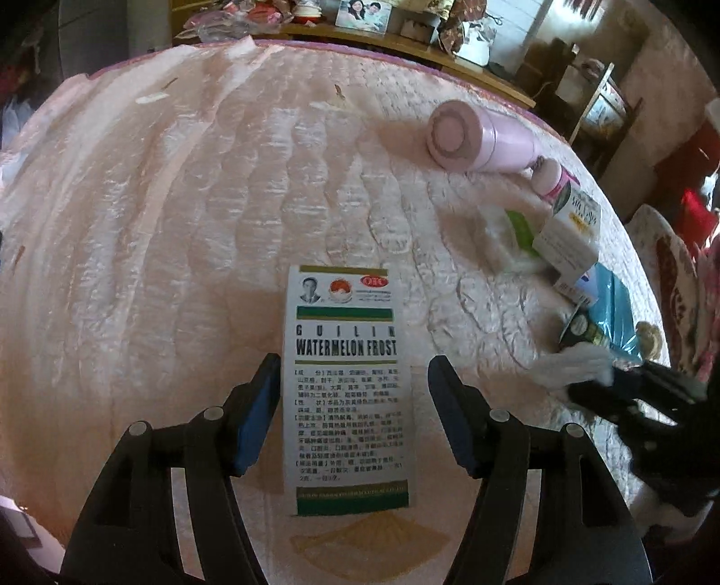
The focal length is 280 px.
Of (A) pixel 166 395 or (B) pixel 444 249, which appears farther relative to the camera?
(B) pixel 444 249

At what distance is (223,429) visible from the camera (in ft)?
0.227

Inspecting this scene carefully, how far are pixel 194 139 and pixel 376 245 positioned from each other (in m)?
0.196

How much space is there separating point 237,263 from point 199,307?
3.3 cm

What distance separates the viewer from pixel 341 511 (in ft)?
0.260

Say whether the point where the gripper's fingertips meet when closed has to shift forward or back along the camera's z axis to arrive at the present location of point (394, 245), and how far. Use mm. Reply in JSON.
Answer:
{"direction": "forward", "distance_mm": 46}

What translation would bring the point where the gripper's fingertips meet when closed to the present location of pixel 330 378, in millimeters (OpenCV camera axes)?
(-9, -3, -27)

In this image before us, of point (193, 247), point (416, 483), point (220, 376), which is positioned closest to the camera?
point (416, 483)

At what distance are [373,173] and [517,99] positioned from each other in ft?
4.734

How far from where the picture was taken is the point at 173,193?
0.528ft

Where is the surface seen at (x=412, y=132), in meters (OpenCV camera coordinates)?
(0.062, -0.177, 0.262)

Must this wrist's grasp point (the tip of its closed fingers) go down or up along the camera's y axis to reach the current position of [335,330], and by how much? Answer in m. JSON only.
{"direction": "up", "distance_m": 0.021}

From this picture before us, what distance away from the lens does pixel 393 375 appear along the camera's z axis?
0.108 meters

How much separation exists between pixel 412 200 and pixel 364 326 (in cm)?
12.9

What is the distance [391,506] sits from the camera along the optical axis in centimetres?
8.3

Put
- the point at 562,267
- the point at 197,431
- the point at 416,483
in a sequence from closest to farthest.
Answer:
the point at 197,431, the point at 416,483, the point at 562,267

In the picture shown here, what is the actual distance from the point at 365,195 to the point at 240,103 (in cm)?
19.9

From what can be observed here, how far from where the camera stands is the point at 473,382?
14.2 centimetres

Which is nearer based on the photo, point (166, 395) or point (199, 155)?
point (166, 395)

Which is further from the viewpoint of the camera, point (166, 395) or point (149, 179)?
point (149, 179)

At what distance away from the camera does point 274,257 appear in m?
0.154

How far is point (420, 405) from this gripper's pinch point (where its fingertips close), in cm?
3.9

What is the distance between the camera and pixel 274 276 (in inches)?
5.85

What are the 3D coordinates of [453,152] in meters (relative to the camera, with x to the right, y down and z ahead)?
(0.086, -0.127, 0.213)

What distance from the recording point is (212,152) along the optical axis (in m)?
0.188

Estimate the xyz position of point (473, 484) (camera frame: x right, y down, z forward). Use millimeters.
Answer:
(63, 101, 114)

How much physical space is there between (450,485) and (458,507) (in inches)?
0.61
